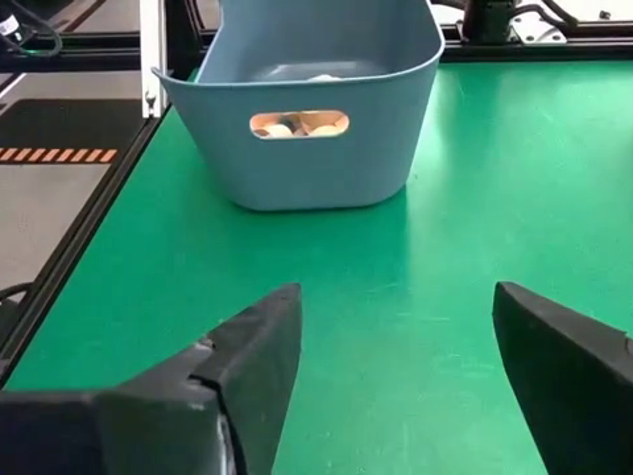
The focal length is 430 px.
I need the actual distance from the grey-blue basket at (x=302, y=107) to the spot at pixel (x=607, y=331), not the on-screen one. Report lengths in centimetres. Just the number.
21.5
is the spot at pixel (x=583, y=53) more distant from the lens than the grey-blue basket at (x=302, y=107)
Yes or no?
yes
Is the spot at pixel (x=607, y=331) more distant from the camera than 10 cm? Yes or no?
no
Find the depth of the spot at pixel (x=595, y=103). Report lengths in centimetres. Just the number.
41.0
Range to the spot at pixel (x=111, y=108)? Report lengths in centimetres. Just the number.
205.1
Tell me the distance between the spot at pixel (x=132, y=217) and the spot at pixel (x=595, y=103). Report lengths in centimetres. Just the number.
45.2
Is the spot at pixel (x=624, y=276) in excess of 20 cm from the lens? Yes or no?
yes
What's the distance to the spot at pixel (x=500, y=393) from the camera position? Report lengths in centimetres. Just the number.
23.1
